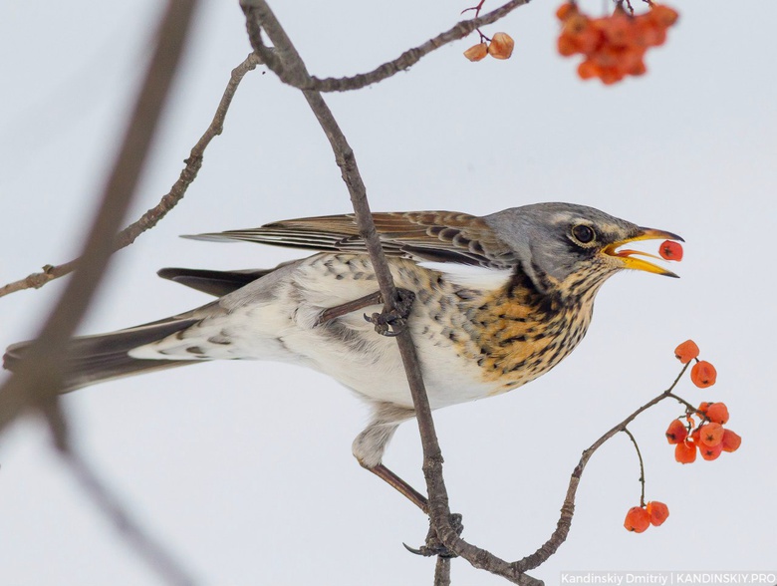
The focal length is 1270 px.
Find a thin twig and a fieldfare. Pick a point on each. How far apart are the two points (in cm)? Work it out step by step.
Thin twig: pixel (575, 482), depth ≈ 44.1 cm
Fieldfare: pixel (453, 308), depth ≈ 48.1 cm
Gap in the image plane ≈ 7.2 cm
Depth gap = 48.1 - 44.1 = 4.0 cm
Distance = √(gap in the image plane² + depth gap²) = √(7.2² + 4.0²) = 8.2 cm
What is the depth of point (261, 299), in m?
0.511
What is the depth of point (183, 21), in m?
0.244
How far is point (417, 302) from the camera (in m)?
0.483
